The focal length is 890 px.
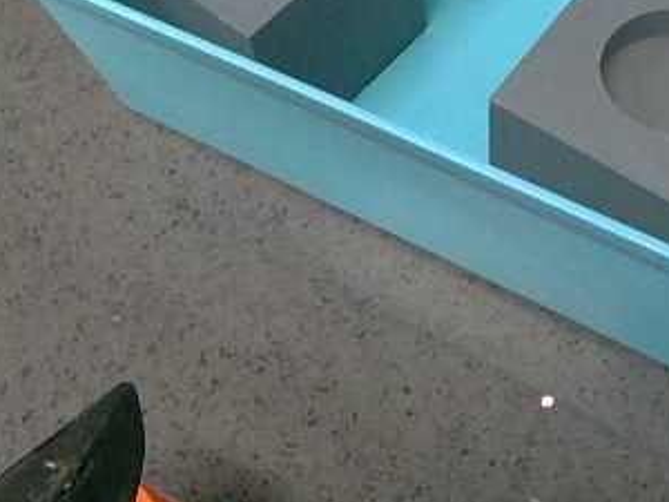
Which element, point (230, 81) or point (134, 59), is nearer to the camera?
point (230, 81)

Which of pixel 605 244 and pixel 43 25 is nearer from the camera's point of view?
pixel 605 244

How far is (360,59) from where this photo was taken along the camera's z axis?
1.215 ft

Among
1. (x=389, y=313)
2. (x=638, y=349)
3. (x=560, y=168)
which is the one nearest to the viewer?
(x=560, y=168)

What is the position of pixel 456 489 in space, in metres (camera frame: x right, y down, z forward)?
(0.043, 0.084, 0.313)

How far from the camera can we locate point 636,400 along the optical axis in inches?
12.45

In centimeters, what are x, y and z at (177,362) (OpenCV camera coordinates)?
(-6.0, 4.2, 35.0)

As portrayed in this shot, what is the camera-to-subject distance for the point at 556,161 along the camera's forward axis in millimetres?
286

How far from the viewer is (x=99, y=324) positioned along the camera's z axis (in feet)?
1.187

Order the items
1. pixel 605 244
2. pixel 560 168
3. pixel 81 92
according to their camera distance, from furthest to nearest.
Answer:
pixel 81 92, pixel 560 168, pixel 605 244

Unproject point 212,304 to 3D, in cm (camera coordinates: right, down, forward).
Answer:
(-4.7, 2.1, 35.8)

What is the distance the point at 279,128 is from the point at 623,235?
0.432 feet

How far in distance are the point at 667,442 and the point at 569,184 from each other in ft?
0.329

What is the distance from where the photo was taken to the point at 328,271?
35.7 centimetres

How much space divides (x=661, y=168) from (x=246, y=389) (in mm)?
171

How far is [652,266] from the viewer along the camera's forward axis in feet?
0.813

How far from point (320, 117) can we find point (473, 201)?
57mm

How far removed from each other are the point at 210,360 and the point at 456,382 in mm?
94

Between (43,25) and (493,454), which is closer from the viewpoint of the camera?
(493,454)

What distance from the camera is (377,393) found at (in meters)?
0.332

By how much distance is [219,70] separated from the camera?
0.964 feet

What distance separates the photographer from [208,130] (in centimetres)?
36.5

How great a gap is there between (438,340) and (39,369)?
0.155 metres
